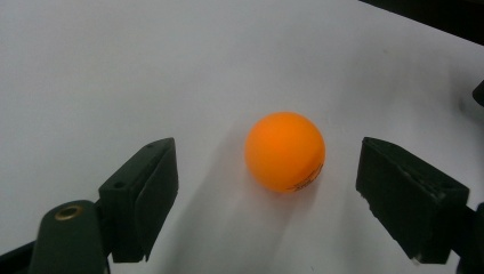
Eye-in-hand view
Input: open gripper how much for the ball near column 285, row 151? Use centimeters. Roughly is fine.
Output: The true width of the ball near column 285, row 151 is 4cm.
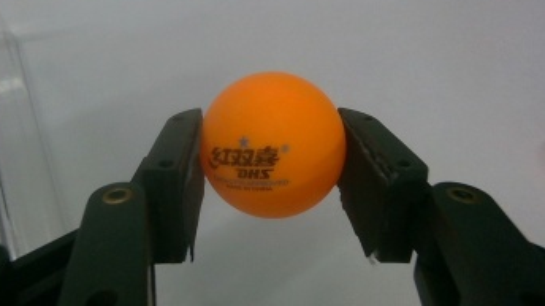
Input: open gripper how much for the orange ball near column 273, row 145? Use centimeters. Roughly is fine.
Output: The true width of the orange ball near column 273, row 145 is 3cm.
